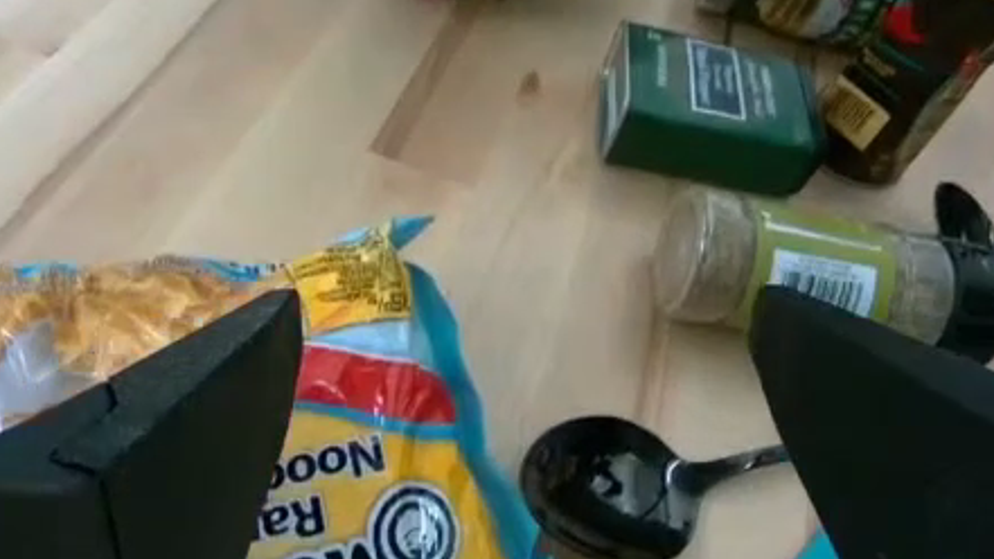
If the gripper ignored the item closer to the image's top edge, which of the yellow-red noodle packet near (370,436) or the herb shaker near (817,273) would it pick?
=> The yellow-red noodle packet
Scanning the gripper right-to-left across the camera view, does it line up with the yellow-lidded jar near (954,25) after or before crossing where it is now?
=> Before
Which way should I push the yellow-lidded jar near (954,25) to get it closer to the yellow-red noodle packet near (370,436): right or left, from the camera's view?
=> Left
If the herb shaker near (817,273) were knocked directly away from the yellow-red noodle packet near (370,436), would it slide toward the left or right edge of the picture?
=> Right
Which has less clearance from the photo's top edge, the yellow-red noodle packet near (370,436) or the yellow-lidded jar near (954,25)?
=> The yellow-lidded jar
